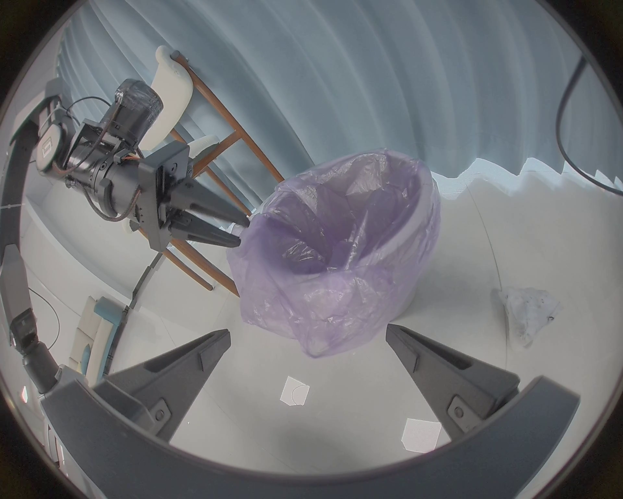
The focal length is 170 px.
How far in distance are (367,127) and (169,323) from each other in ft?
4.099

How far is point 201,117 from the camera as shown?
0.465 meters

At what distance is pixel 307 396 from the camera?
25.9 cm

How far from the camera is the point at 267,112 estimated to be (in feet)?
1.440

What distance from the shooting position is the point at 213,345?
68 millimetres

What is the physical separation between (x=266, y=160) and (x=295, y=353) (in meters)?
0.574

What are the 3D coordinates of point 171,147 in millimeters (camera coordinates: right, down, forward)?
(-112, -81, 97)

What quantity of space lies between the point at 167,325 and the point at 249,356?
75.5 cm

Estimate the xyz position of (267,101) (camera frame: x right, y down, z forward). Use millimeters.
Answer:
(-141, -475, 421)

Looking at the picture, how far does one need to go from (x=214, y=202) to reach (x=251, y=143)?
0.475m

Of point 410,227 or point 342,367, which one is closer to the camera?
point 410,227

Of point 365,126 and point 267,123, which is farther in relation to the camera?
point 267,123

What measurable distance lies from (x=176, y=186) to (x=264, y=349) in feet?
1.322

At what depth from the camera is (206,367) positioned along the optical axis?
61 mm

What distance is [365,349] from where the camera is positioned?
0.275 metres

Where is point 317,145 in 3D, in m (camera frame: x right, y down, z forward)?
(0.017, -0.309, 0.450)

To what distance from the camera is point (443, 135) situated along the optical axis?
287 millimetres

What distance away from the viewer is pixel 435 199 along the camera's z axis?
12.0 cm

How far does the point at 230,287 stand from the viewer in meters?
0.414

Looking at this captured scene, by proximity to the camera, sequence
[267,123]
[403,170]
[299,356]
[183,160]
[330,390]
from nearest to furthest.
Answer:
[183,160] < [403,170] < [330,390] < [299,356] < [267,123]

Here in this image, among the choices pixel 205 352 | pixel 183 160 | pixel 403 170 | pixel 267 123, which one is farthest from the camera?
pixel 267 123

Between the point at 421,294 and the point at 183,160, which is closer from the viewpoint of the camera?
the point at 183,160

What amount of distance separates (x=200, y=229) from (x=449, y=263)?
16.72 inches
